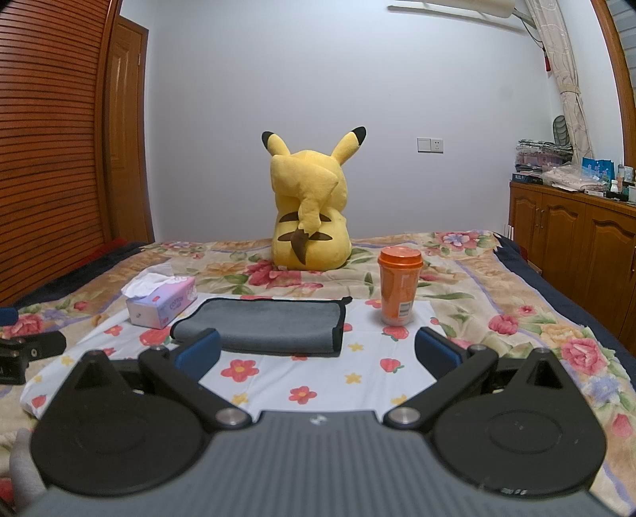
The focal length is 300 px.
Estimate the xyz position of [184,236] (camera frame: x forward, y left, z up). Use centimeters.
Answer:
(195.7, 98.3, 17.2)

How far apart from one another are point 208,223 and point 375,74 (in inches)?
57.78

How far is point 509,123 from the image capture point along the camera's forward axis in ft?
4.89

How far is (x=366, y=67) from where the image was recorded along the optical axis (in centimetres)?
151.9

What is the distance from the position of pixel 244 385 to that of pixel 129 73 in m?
2.16

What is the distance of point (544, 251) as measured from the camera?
4.217ft

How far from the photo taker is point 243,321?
0.52 meters

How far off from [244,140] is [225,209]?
1.557ft

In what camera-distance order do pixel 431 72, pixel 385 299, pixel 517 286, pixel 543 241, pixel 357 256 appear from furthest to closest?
1. pixel 431 72
2. pixel 543 241
3. pixel 357 256
4. pixel 517 286
5. pixel 385 299

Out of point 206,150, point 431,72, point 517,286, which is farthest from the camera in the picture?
point 206,150

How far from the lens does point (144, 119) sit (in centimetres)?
169.3

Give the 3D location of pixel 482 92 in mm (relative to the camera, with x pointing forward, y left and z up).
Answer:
(1466, -1048, 1090)

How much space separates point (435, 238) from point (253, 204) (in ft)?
3.95

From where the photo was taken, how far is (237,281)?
799 mm

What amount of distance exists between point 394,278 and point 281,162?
0.49 m

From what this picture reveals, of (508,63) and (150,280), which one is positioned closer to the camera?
(150,280)

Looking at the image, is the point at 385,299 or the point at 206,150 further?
the point at 206,150

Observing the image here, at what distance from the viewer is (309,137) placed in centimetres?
169.2

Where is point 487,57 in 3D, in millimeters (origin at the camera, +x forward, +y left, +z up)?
(1375, -1116, 1361)

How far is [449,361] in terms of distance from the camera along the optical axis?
97mm

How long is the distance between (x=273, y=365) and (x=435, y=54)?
196.4cm

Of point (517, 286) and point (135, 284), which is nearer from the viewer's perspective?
point (135, 284)

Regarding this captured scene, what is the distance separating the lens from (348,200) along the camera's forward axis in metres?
1.79
